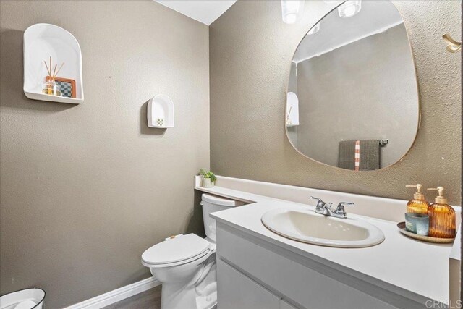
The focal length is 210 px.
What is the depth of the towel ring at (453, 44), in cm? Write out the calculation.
Opposite edges: (442, 36), (461, 48)
True size ≈ 6.3 cm
Size in pixels = √((461 - 442)² + (48 - 36)²) = 22 px
Distance from the camera = focal length · true size / size in pixels = 210 · 6.3 / 22 = 60.1 cm
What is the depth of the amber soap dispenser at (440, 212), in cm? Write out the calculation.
Opposite edges: (441, 186), (442, 238)
True size ≈ 19.2 cm
Size in pixels = √((442 - 441)² + (238 - 186)²) = 52 px
Distance from the camera = focal length · true size / size in pixels = 210 · 19.2 / 52 = 77.5 cm
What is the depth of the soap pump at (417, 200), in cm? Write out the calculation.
Opposite edges: (417, 183), (417, 213)
True size ≈ 11.9 cm
Size in pixels = 213 - 183 = 30 px
Distance from the camera = focal length · true size / size in pixels = 210 · 11.9 / 30 = 83.3 cm
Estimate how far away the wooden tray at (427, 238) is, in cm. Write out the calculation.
Opposite edges: (396, 226), (453, 242)
True size ≈ 21.3 cm
Size in pixels = √((453 - 396)² + (242 - 226)²) = 59 px
Distance from the camera = focal length · true size / size in pixels = 210 · 21.3 / 59 = 75.8 cm
